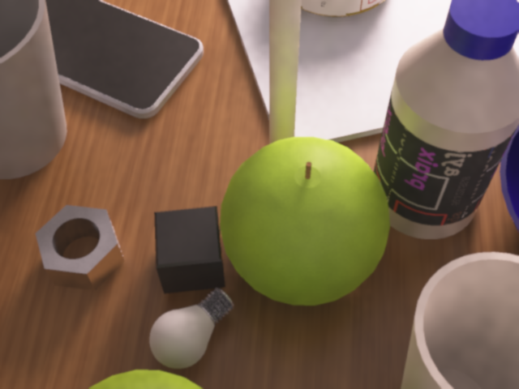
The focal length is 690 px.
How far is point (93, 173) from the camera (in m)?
0.406
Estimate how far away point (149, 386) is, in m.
0.269
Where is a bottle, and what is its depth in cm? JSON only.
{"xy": [450, 118], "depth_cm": 29.8}
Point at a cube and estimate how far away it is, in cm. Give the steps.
Position in the image: (189, 250)
Edge pixels: (184, 209), (192, 290)
Size in pixels = sqrt((192 - 184)^2 + (290 - 209)^2) = 81 px
True size: about 4.3 cm
Depth = focal length * true size / size in pixels = 690 * 4.3 / 81 = 36.6 cm
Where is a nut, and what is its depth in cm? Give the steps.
Position in the image: (73, 230)
Edge pixels: (65, 206), (92, 289)
Size in pixels = sqrt((92 - 65)^2 + (289 - 206)^2) = 87 px
True size: about 4.7 cm
Depth = focal length * true size / size in pixels = 690 * 4.7 / 87 = 37.3 cm
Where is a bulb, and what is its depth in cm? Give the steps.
Position in the image: (187, 331)
Edge pixels: (152, 352), (225, 316)
Size in pixels = sqrt((225 - 152)^2 + (352 - 316)^2) = 81 px
True size: about 4.0 cm
Depth = focal length * true size / size in pixels = 690 * 4.0 / 81 = 34.1 cm
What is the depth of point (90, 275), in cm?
35.1
